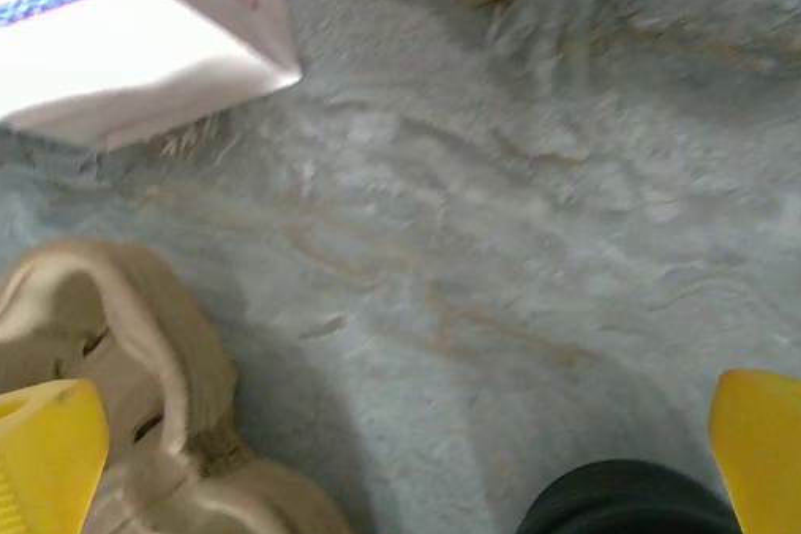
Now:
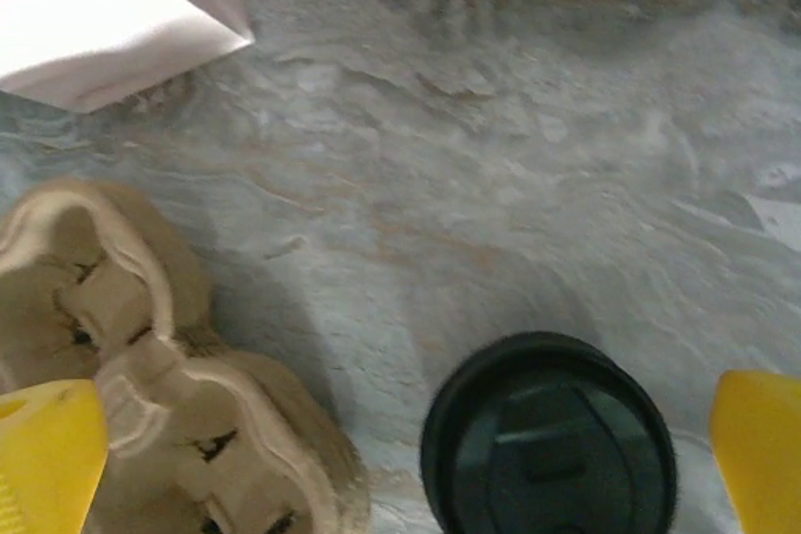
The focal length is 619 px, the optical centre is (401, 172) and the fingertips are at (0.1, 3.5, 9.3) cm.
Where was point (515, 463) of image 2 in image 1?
out of view
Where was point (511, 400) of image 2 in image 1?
out of view
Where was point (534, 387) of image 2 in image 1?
out of view
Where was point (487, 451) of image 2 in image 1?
out of view
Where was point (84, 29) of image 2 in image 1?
[104, 63]
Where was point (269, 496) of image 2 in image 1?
out of view
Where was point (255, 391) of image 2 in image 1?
[280, 532]
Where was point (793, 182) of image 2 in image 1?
out of view
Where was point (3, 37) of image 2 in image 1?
[11, 68]
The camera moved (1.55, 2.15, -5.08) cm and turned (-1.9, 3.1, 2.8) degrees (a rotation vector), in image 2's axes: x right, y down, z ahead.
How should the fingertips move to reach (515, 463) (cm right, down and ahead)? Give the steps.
In image 1: out of view, so can't triangulate
Depth by eye: about 21.2 cm
Right of the camera = (x - centre x) * depth / focal length = (515 - 401) * 21.2 / 619 = 3.9 cm
Down from the camera = (y - centre y) * depth / focal length = (463 - 172) * 21.2 / 619 = 10.0 cm
From the fingertips = (right, down, depth) - fingertips = (3.9, 10.0, 21.2) - (0.1, 3.5, 9.3) = (3.8, 6.5, 11.9) cm
Between the fingers? no
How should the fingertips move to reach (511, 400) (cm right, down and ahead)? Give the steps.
In image 1: out of view, so can't triangulate
Depth by eye: about 21.4 cm
Right of the camera = (x - centre x) * depth / focal length = (511 - 401) * 21.4 / 619 = 3.8 cm
Down from the camera = (y - centre y) * depth / focal length = (400 - 172) * 21.4 / 619 = 7.9 cm
From the fingertips = (right, down, depth) - fingertips = (3.8, 7.9, 21.4) - (0.1, 3.5, 9.3) = (3.7, 4.4, 12.1) cm
Between the fingers? no
